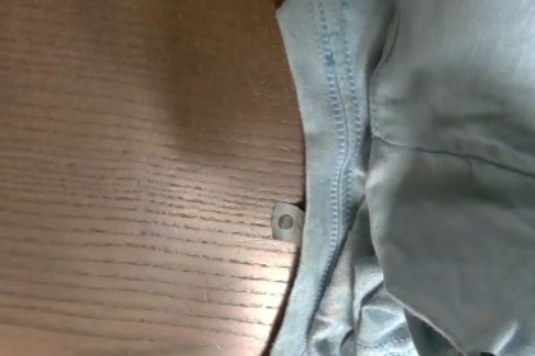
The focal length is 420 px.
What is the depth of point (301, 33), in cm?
14.2
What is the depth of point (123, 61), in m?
0.141
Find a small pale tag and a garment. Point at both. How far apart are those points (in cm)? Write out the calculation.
Small pale tag: pixel (289, 216), depth: about 17.0 cm
Garment: pixel (504, 115), depth: about 15.7 cm
Gap in the image plane: about 9.1 cm
Depth gap = 17.0 - 15.7 = 1.3 cm
Distance = sqrt(gap in the image plane^2 + depth gap^2) = sqrt(9.1^2 + 1.3^2) = 9.2 cm
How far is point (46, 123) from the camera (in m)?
0.147
